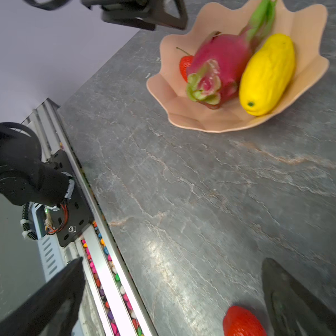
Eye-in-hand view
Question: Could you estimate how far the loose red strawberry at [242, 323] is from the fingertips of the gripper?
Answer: approximately 14.7 centimeters

